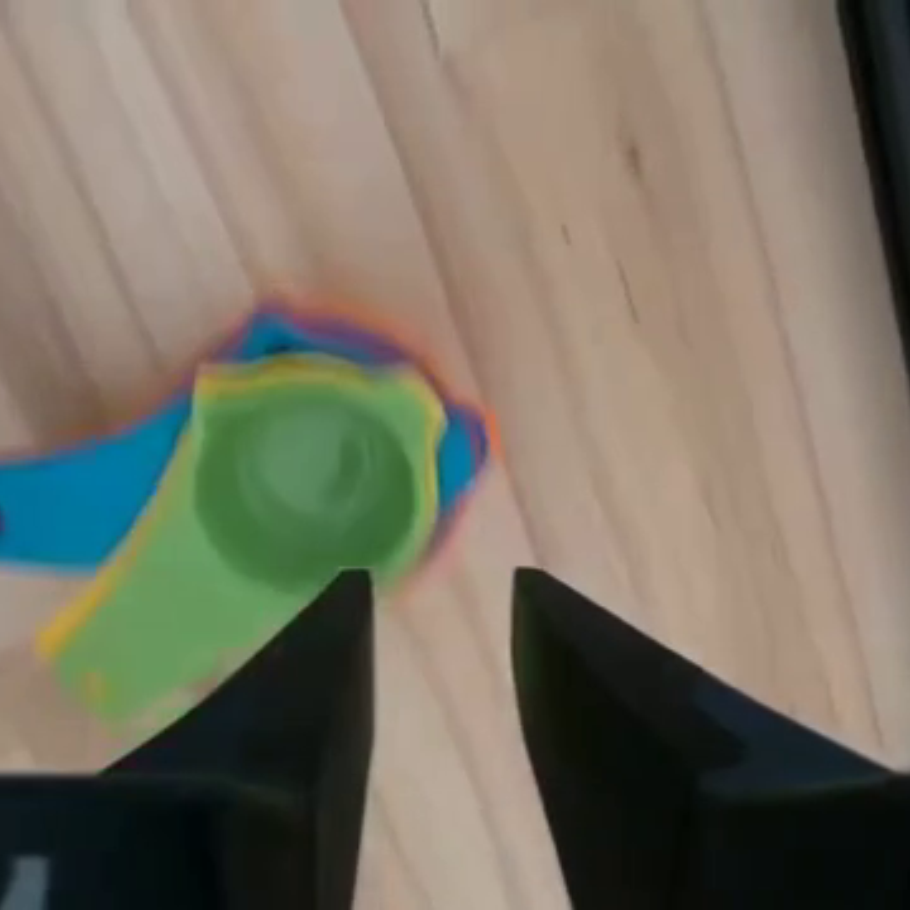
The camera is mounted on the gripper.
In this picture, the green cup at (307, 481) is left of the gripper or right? Hmm, left.
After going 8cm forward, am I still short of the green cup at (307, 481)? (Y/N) Y.
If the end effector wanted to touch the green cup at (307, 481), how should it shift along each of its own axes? Move the gripper 2.7cm to the left, 2.3cm down and 9.7cm forward.
